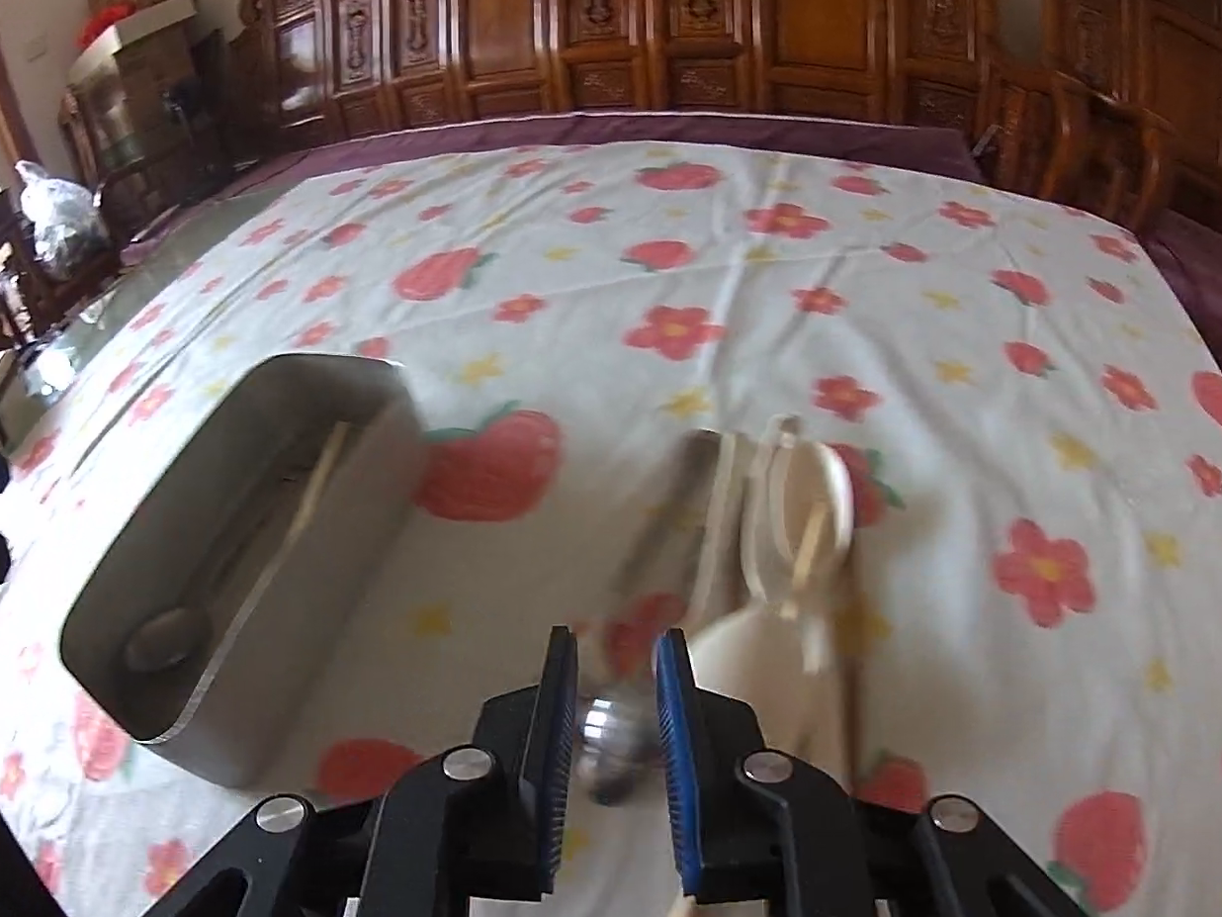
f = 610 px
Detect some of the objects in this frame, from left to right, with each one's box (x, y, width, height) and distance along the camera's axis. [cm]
- gray metal tray: [60, 354, 365, 432], 28.5 cm
- metal spoon: [124, 605, 88, 71], 23.5 cm
- metal spoon: [576, 682, 83, 123], 20.0 cm

